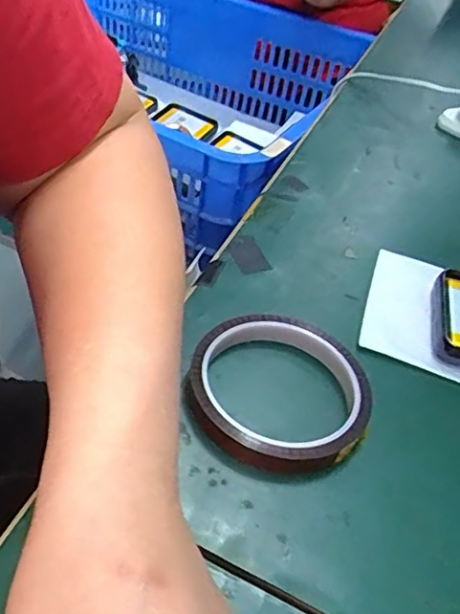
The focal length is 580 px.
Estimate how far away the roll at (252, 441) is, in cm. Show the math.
Opposite edges: (184, 394), (372, 394)
Physical size ≈ 9.9 cm
Size in pixels = 372 - 184 = 188 px
Distance = focal length · physical size / size in pixels = 580 · 9.9 / 188 = 30.5 cm
